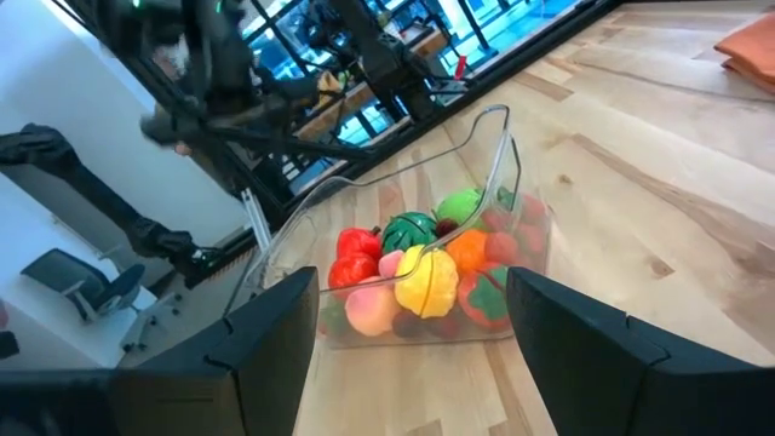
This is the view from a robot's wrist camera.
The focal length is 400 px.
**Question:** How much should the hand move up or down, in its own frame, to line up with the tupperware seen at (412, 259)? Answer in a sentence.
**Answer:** You'd move 0.082 m down.

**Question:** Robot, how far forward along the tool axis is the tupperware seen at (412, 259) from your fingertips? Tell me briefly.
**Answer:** Around 0.180 m forward.

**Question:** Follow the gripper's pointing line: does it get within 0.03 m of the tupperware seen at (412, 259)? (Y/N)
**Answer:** N

